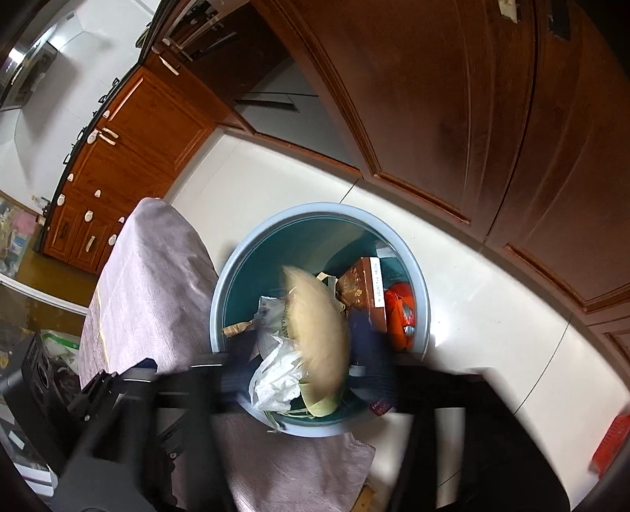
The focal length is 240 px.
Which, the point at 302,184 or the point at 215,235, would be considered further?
the point at 215,235

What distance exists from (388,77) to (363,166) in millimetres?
315

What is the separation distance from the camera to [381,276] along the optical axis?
28.1cm

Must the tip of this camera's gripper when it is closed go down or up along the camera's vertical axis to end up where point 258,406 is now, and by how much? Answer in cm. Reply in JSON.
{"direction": "down", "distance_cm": 11.5}

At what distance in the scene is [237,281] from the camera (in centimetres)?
28.4

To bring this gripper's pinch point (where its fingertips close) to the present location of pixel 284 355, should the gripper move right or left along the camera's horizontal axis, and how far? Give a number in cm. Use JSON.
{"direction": "left", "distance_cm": 3.1}

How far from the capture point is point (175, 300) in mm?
292

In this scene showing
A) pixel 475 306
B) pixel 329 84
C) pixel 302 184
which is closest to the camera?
pixel 329 84

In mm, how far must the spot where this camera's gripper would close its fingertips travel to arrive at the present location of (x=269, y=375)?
140

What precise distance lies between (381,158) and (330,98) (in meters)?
0.178

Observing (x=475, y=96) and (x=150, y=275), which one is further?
(x=150, y=275)

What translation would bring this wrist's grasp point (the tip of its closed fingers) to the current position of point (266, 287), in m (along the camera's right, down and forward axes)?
(-0.062, 0.008, 0.190)

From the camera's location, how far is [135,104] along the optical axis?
83.5 centimetres

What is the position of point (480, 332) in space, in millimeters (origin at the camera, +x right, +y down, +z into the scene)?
(409, 190, 463)

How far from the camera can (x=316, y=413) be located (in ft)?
0.638

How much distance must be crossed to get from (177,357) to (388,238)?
0.821ft

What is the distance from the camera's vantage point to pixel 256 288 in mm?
306

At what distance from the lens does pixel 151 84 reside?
0.829 meters

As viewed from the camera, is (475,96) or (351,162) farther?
(351,162)

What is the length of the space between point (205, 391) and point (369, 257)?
0.847ft

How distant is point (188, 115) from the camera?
109.4 cm

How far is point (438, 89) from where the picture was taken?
21.3cm

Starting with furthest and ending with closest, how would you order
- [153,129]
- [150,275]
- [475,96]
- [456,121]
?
[153,129] > [150,275] > [456,121] > [475,96]

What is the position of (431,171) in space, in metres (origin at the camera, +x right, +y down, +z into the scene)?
(0.221, -0.153, 0.392)

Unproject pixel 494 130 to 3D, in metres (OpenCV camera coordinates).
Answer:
(0.217, -0.148, 0.200)

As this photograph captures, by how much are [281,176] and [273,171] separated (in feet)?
0.205

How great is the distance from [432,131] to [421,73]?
0.347 feet
